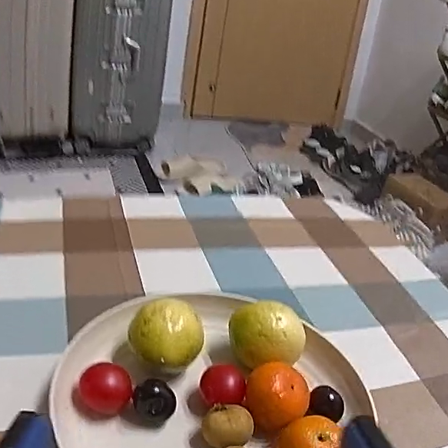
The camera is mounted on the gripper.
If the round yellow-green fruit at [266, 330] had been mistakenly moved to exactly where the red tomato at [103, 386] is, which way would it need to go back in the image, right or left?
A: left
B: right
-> B
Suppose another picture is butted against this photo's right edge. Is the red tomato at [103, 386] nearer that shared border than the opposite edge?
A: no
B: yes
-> A
